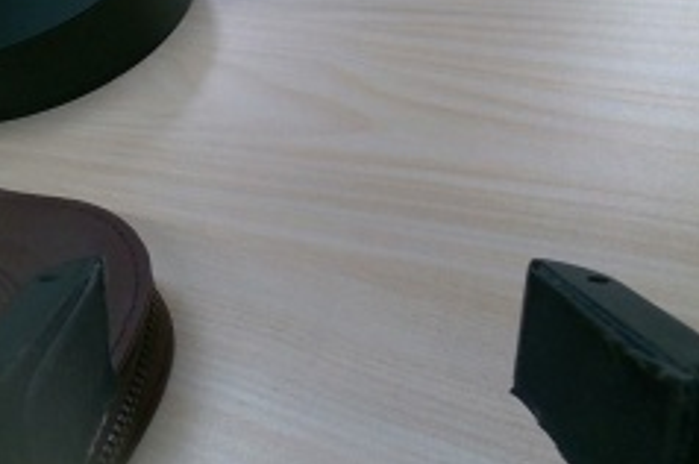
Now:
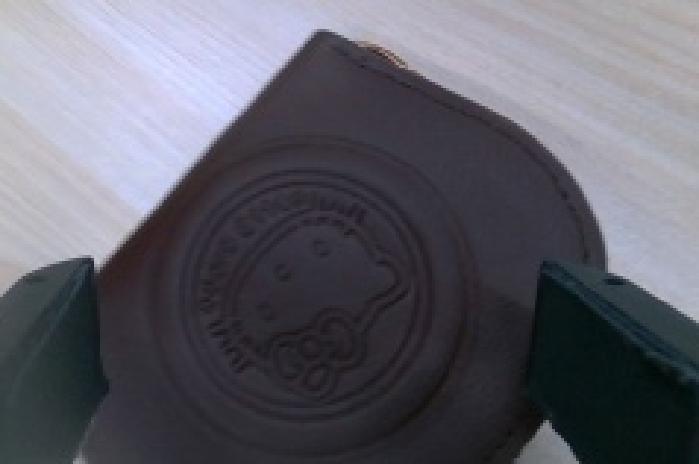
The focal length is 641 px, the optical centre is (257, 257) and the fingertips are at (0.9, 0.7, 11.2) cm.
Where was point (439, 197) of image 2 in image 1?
[34, 256]
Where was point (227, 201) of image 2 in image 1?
out of view
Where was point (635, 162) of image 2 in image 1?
[211, 228]
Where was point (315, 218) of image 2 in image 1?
out of view
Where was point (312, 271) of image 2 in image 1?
out of view
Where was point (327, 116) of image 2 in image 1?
out of view
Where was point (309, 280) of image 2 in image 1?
out of view
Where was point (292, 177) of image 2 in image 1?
out of view
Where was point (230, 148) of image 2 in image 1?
out of view
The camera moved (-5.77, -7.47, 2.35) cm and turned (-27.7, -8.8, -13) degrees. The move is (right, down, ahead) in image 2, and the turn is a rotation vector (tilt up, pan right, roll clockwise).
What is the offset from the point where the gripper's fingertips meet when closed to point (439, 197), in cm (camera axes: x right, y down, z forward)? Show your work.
Match in image 1: (34, 256)
Lens distortion: small
With the camera's turn undone = (34, 256) rotated by (27.7, 8.8, 13) degrees = (161, -119)
Shift in y = -119 - 197 = -316 px
Pixels from centre = -119 - 257 = -376 px
Depth = (focal length · move down - pixels from centre · move ahead) / shift = (641 · (-7.47) - (-376) · 2.35) / (-316) = (-4788.27 - (-883.6)) / (-316) = -3904.67 / (-316) = 12.4 cm
Right of the camera = (x - centre x) · depth / focal length = (439 - 257) · 12.4 / 641 = 3.5 cm
Down from the camera = (y - centre y) · depth / focal length = (197 - 257) · 12.4 / 641 = -1.2 cm
From the fingertips = (right, down, depth) - fingertips = (3.5, -1.2, 12.4) - (0.9, 0.7, 11.2) = (2.6, -1.9, 1.2) cm
If I closed now, would that point be between the fingertips? no
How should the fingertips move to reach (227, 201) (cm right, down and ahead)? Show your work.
Match in image 1: out of view, so can't triangulate
Depth by eye ≈ 13.3 cm
Right of the camera = (x - centre x) · depth / focal length = (227 - 257) · 13.3 / 641 = -0.6 cm
Down from the camera = (y - centre y) · depth / focal length = (201 - 257) · 13.3 / 641 = -1.2 cm
From the fingertips = (right, down, depth) - fingertips = (-0.6, -1.2, 13.3) - (0.9, 0.7, 11.2) = (-1.5, -1.9, 2.1) cm
If I closed now, would that point be between the fingertips? no
